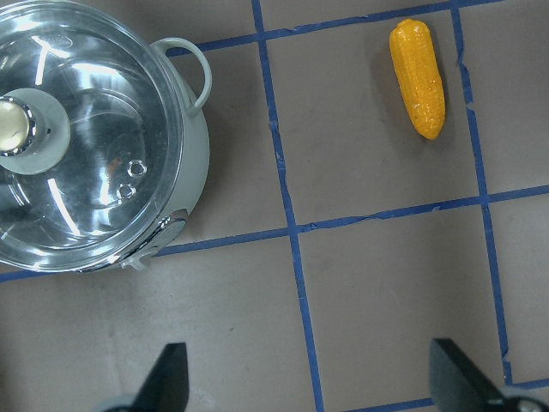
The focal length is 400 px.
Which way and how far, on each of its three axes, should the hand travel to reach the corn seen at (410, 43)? Right: 13.6 cm / up: 21.2 cm / forward: 29.9 cm.
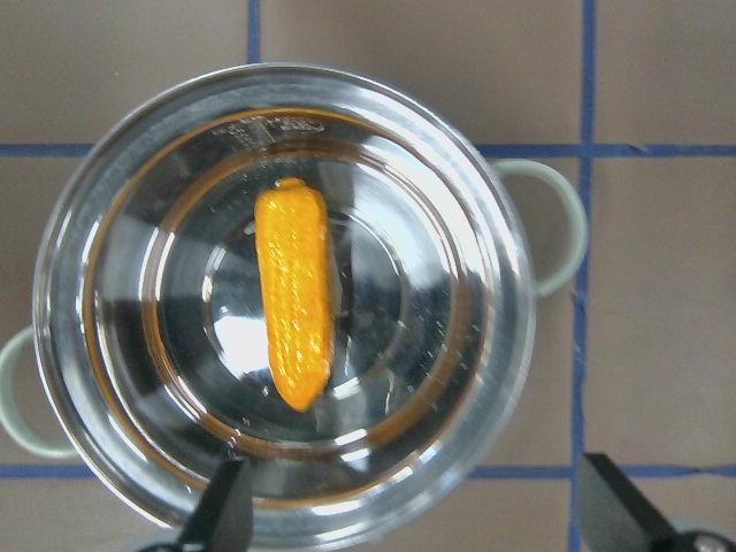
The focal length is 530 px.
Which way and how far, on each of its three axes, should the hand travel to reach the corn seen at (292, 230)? Left: 5.8 cm / up: 7.1 cm / forward: 15.4 cm.
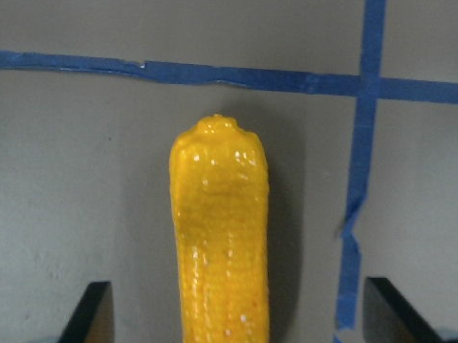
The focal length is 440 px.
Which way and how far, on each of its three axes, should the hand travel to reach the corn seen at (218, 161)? Left: 0.6 cm / up: 4.6 cm / forward: 1.7 cm.
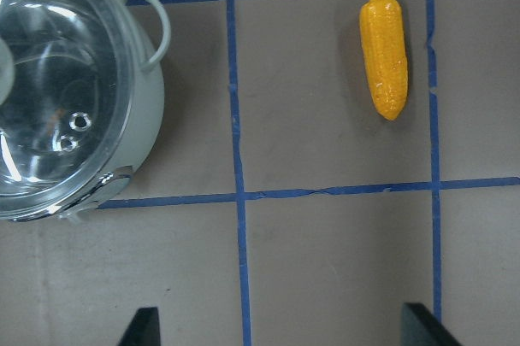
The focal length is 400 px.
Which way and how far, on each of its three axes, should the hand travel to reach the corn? Right: 13.2 cm / up: 18.6 cm / forward: 28.6 cm.
